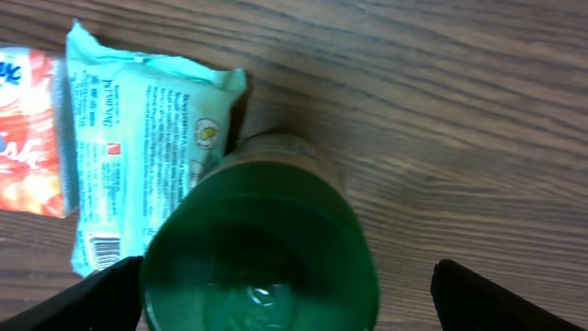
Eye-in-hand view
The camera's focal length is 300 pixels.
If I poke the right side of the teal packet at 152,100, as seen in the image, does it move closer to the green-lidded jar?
no
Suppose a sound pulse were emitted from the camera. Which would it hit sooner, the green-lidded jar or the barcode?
the green-lidded jar
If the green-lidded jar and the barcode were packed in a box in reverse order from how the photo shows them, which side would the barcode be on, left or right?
right
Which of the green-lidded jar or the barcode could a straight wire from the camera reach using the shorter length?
the green-lidded jar
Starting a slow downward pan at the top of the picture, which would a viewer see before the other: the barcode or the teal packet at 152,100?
the teal packet
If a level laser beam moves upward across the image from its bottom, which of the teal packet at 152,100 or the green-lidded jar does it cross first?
the green-lidded jar
